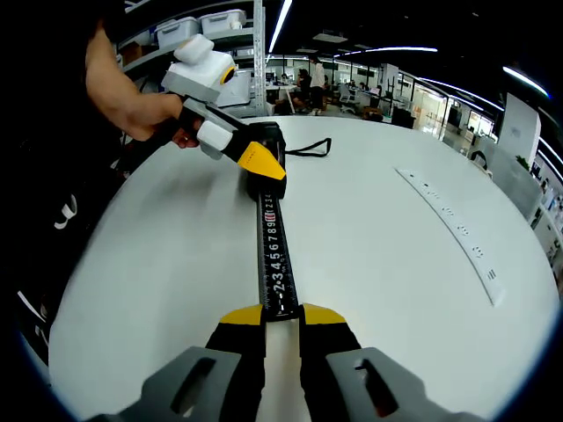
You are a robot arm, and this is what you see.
(1) Where along the depth axis is the short dark numbered blade, counting from the camera? Answer in centimeters. Just the number.
Solution: 11.9
(2) For my lab report, what is the width of the short dark numbered blade? Answer in centimeters. Just the number.
Solution: 2.4
